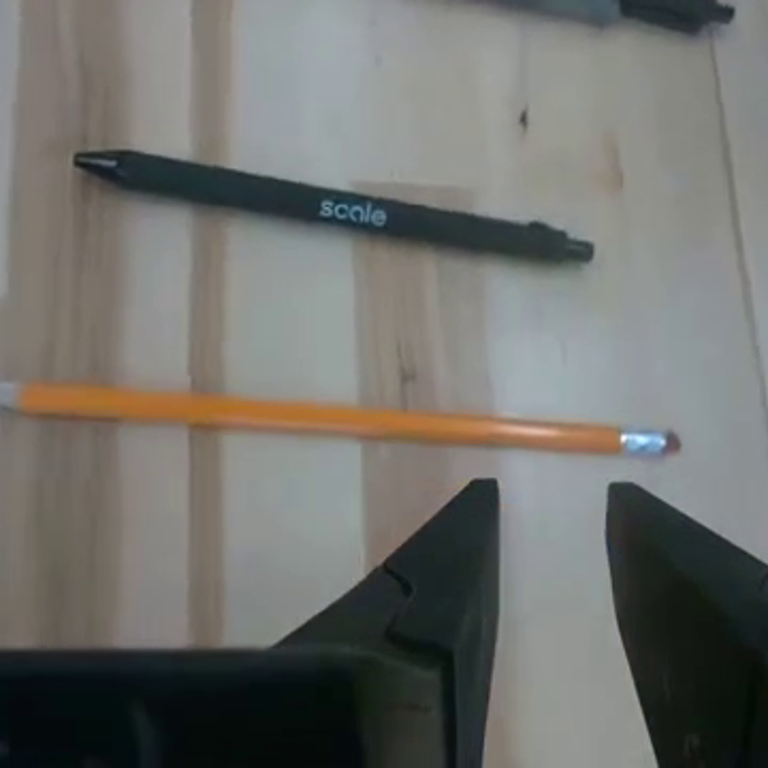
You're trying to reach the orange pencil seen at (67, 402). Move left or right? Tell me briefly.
Left, that's it.
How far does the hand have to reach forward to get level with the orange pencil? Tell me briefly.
6cm in the pointing direction.
